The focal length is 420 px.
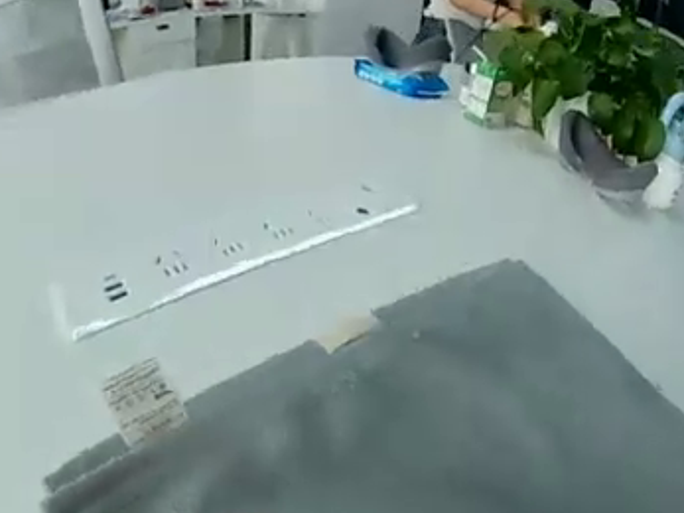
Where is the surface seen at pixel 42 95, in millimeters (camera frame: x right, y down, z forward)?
(-677, -422, 752)

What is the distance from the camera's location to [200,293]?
24.7cm

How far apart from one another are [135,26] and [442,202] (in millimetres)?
2394

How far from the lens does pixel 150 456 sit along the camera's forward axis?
0.155 meters

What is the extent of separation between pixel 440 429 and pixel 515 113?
2.058 feet

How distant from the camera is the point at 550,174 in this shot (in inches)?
21.00

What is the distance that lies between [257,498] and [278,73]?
29.27 inches

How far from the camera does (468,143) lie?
552 millimetres

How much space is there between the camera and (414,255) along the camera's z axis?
1.018 ft

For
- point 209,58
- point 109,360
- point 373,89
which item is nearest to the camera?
point 109,360

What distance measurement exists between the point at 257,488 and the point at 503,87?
67.0cm

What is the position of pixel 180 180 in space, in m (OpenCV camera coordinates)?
(-0.145, -0.074, 0.360)

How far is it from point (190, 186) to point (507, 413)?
12.02 inches

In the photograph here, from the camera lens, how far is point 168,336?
216 millimetres

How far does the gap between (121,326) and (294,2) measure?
3.478m

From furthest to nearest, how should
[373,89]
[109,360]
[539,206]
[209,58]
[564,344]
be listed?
[209,58] → [373,89] → [539,206] → [564,344] → [109,360]

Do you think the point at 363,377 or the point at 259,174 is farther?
the point at 259,174

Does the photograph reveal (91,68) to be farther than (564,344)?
Yes

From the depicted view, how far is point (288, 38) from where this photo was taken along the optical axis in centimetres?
315.8

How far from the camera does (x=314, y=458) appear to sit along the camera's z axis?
169mm

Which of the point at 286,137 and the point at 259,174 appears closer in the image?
the point at 259,174

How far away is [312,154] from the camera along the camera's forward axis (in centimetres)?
43.0

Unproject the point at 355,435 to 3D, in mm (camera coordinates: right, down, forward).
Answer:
(8, 82, 182)
